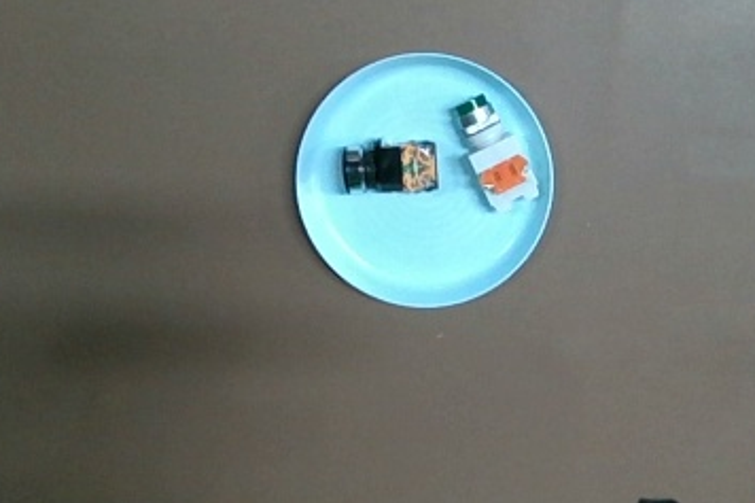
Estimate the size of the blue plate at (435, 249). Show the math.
True span: about 18.5 cm
Opposite edges: (295, 180), (552, 180)
Span in the image = 552 - 295 = 257 px
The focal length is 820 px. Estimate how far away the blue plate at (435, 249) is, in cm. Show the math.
Depth = focal length * true span / span in the image = 820 * 18.5 / 257 = 59.0 cm
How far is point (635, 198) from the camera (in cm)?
60.7
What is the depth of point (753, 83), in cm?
59.1
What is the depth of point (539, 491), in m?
0.649
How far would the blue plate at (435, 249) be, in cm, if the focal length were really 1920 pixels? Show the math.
Depth = focal length * true span / span in the image = 1920 * 18.5 / 257 = 138.2 cm
